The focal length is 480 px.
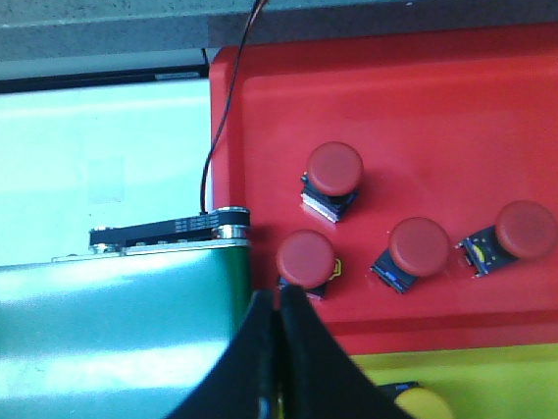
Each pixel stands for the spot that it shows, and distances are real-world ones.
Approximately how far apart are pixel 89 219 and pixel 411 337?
10.48 inches

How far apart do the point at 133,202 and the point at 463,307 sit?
272 millimetres

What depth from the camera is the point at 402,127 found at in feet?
1.332

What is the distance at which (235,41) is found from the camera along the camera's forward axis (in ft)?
1.201

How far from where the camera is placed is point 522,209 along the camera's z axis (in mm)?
302

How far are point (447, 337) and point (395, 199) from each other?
11.3cm

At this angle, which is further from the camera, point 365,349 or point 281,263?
point 365,349

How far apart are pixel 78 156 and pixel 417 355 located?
316 mm

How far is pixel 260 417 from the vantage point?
0.219ft

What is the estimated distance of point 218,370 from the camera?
0.080 m

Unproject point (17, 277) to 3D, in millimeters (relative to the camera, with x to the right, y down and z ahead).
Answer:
(-169, 44, 315)

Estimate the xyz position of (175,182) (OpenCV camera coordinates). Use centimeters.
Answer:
(-8.7, -2.3, 40.4)

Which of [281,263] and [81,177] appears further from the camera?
[81,177]

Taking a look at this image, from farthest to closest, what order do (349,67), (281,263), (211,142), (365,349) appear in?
(349,67) > (211,142) > (365,349) > (281,263)

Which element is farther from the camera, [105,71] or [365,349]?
[105,71]

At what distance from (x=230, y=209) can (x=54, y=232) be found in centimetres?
16.9

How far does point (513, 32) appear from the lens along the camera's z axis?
1.267 feet

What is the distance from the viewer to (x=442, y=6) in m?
0.337

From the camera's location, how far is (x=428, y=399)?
0.277m

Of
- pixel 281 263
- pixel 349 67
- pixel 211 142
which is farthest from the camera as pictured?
pixel 349 67

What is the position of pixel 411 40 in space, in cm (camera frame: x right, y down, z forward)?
(10.7, -13.7, 38.7)

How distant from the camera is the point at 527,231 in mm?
299

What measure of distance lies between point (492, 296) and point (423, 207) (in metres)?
0.083
